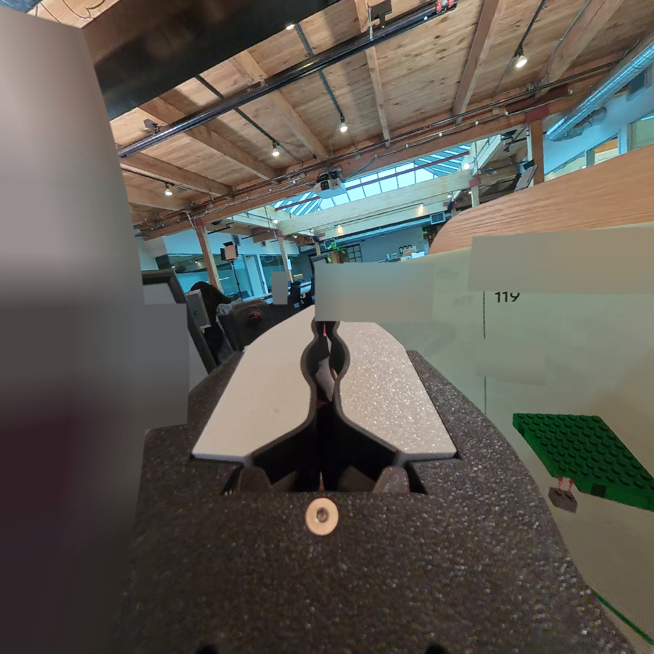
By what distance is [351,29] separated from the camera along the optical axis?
2830 mm

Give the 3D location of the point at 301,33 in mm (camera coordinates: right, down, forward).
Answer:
(-252, -2914, 2722)

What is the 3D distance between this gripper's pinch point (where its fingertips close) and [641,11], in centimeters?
644.9

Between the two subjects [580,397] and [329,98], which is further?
[329,98]

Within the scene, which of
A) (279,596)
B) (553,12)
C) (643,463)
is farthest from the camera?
(553,12)

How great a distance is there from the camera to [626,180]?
0.428 ft

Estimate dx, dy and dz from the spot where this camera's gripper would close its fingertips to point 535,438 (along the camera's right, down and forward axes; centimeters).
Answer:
(12.3, 7.5, 1.6)

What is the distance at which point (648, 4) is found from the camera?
3347 millimetres

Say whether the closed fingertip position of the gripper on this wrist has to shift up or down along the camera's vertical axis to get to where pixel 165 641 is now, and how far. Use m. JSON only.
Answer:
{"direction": "down", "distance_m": 0.052}

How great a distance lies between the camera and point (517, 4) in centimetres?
297.4

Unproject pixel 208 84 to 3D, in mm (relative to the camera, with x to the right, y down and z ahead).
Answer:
(-1353, -2771, 3137)

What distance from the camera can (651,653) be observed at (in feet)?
0.364

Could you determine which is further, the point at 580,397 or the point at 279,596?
the point at 580,397

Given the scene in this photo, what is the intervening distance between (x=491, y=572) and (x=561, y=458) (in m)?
0.147

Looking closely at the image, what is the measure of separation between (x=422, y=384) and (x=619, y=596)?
0.484ft

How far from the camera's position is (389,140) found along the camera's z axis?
15.726 feet

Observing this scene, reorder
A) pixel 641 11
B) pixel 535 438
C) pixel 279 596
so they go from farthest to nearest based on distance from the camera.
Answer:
pixel 641 11 > pixel 535 438 > pixel 279 596

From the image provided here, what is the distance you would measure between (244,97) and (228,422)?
12.757ft

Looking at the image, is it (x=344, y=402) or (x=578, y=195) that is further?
(x=578, y=195)

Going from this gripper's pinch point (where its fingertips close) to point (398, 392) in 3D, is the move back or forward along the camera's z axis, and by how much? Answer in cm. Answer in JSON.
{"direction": "back", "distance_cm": 6.5}

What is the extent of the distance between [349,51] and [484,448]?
3.608 m

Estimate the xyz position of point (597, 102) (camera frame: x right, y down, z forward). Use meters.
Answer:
(3.919, -3.258, 3.973)

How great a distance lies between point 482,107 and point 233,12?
15.318ft

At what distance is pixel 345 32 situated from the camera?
113.02 inches

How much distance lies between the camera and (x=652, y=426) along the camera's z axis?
11.5cm

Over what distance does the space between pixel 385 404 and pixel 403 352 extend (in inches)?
0.99

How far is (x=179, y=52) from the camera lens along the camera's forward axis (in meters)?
1.631
